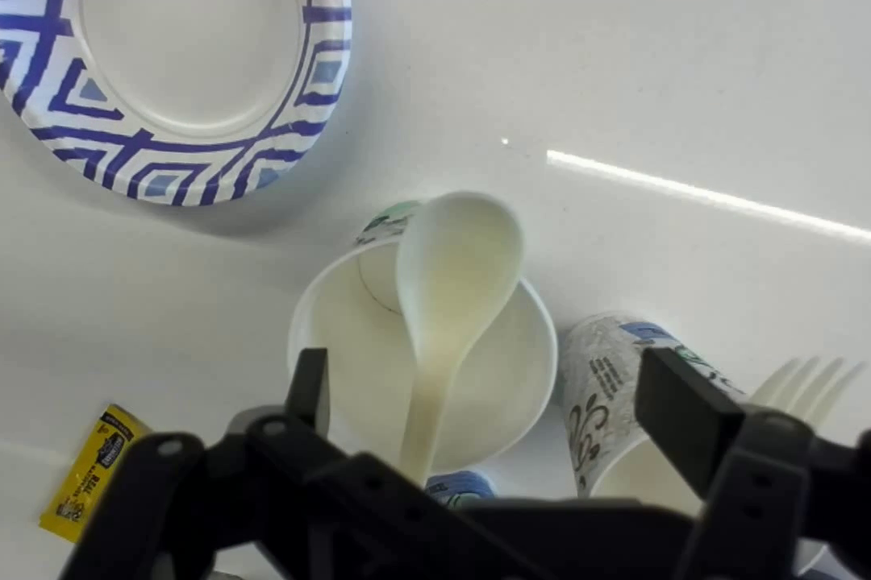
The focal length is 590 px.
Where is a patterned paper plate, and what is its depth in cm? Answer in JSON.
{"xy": [172, 91], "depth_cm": 26.9}
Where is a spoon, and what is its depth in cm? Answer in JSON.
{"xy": [459, 252], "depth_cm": 16.5}
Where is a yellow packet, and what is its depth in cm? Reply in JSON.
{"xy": [118, 428], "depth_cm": 34.1}
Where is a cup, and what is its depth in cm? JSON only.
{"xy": [348, 321], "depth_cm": 22.9}
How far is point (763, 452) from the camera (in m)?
0.10
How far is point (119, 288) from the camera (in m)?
0.31
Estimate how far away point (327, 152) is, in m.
0.28
